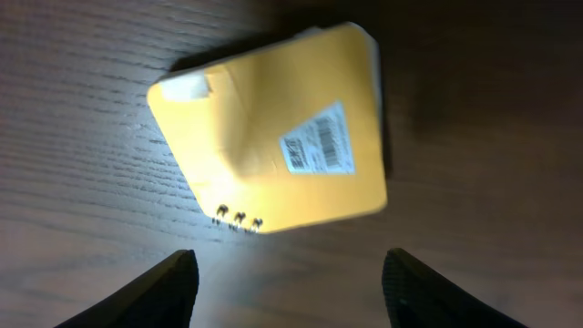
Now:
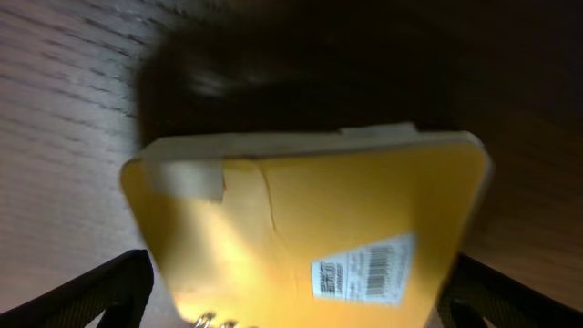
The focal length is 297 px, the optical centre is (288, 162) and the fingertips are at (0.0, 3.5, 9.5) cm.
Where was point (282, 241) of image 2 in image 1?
[254, 124]
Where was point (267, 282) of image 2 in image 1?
[253, 164]
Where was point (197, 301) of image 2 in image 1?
[211, 193]
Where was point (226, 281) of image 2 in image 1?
[223, 170]
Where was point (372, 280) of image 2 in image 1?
[326, 150]
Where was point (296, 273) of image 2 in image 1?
[271, 152]
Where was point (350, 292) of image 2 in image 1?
[314, 164]
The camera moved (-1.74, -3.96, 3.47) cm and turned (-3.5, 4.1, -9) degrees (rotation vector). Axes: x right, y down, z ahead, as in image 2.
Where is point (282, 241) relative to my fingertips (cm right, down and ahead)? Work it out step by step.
Same point in image 1: (254, 124)
Lens distortion: small
Corrected for the turn = (254, 124) rotated by (3.5, -4.1, 9) degrees = (240, 98)
Disparity in y = 98 - 241 = -143 px
Pixels from centre = 98 - 162 = -64 px
Depth = (focal length * move down - pixels from centre * move ahead) / disparity = (297 * (-3.96) - (-64) * 3.47) / (-143) = (-1176.12 - (-222.08)) / (-143) = -954.04 / (-143) = 6.7 cm
Right of the camera = (x - centre x) * depth / focal length = (282 - 288) * 6.7 / 297 = -0.1 cm
Down from the camera = (y - centre y) * depth / focal length = (241 - 162) * 6.7 / 297 = 1.8 cm
Offset = (right, down, depth) - fingertips = (-0.1, 1.8, 6.7) - (0.0, 3.5, 9.5) = (-0.1, -1.7, -2.8) cm
Between the fingers? no
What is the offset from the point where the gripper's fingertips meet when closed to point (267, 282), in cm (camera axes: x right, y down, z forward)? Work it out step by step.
Same point in image 1: (253, 164)
Lens distortion: small
Corrected for the turn = (253, 164) rotated by (3.5, -4.1, 9) degrees = (233, 139)
Disparity in y = 139 - 282 = -143 px
Pixels from centre = 139 - 162 = -23 px
Depth = (focal length * move down - pixels from centre * move ahead) / disparity = (297 * (-3.96) - (-23) * 3.47) / (-143) = (-1176.12 - (-79.81)) / (-143) = -1096.31 / (-143) = 7.7 cm
Right of the camera = (x - centre x) * depth / focal length = (267 - 288) * 7.7 / 297 = -0.5 cm
Down from the camera = (y - centre y) * depth / focal length = (282 - 162) * 7.7 / 297 = 3.1 cm
Offset = (right, down, depth) - fingertips = (-0.5, 3.1, 7.7) - (0.0, 3.5, 9.5) = (-0.5, -0.4, -1.8) cm
Between the fingers? maybe
